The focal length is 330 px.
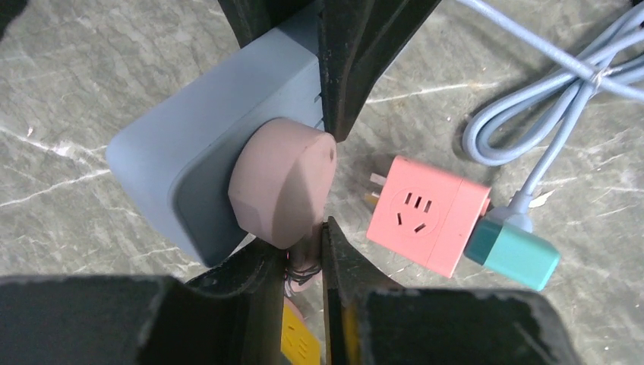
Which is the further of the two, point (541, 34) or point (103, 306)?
point (541, 34)

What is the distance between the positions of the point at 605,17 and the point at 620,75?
4.4 centimetres

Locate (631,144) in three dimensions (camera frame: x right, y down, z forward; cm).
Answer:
(23.9, -3.0, 25.0)

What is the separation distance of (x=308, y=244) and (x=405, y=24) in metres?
0.09

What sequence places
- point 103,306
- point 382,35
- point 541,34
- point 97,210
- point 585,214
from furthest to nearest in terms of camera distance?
point 97,210
point 585,214
point 541,34
point 382,35
point 103,306

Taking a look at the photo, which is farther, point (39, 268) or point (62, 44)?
point (39, 268)

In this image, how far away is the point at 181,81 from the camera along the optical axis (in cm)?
25.8

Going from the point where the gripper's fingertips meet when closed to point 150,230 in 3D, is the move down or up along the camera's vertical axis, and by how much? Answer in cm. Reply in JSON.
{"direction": "down", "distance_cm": 2.3}

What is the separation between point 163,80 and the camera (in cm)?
25.9

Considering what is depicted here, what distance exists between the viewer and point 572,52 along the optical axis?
0.788 ft

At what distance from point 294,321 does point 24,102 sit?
11.19 inches

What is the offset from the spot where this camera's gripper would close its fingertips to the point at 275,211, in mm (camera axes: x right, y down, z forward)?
(-6, -10, -62)

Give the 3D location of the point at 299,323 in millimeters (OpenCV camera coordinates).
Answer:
(-18, 113, 267)

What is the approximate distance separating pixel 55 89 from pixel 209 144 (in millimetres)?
275

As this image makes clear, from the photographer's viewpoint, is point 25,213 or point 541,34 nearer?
point 541,34

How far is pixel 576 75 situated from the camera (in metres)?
0.22

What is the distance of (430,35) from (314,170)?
0.657 ft

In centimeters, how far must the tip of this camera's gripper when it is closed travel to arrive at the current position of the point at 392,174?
8.0

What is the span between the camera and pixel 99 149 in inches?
10.68

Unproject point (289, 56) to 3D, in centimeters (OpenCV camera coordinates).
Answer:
(-1.0, -4.0, 10.1)

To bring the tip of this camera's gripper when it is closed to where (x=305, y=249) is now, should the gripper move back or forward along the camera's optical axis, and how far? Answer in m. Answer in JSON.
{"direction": "back", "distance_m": 0.029}

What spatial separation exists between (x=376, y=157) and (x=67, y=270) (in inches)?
11.49

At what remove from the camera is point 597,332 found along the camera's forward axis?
278mm

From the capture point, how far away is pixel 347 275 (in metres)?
0.08

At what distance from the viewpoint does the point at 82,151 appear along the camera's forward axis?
272mm

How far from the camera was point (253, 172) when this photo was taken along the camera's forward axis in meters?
0.09

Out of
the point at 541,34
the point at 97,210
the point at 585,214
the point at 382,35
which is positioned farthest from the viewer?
the point at 97,210
